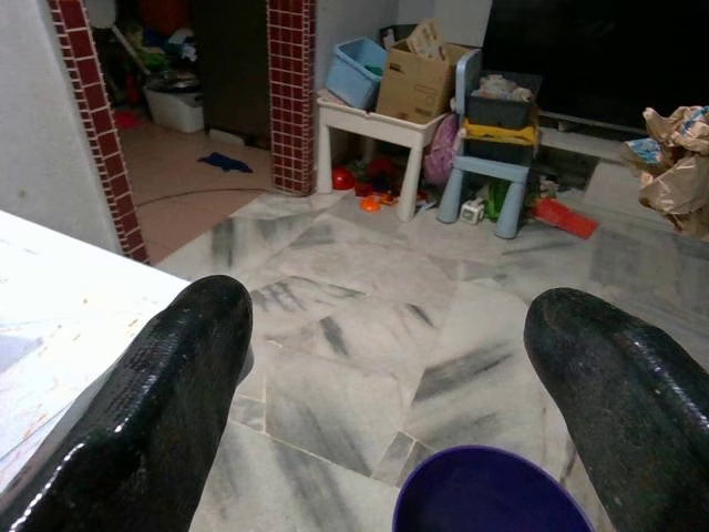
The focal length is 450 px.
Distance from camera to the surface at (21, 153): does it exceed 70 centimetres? yep
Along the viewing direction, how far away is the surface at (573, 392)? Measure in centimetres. 8.4 centimetres
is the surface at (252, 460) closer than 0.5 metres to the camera nope
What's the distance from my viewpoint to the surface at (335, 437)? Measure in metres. 1.064 metres
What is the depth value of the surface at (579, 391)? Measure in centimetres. 8.2 centimetres
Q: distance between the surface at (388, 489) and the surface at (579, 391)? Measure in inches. 39.5 inches
